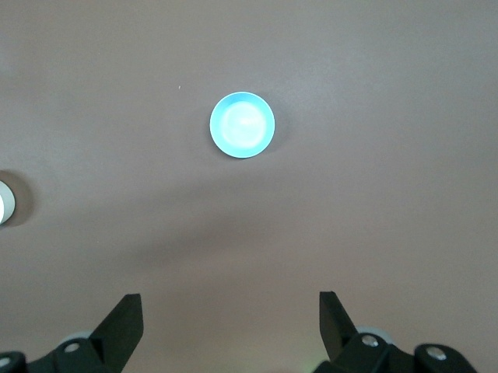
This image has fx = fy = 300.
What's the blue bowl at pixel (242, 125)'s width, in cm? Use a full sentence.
The blue bowl at pixel (242, 125) measures 12 centimetres across.
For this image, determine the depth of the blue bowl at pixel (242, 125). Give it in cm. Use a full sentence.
The blue bowl at pixel (242, 125) sits 59 centimetres from the camera.
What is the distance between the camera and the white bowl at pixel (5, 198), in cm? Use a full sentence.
From the lens, the white bowl at pixel (5, 198) is about 61 centimetres away.
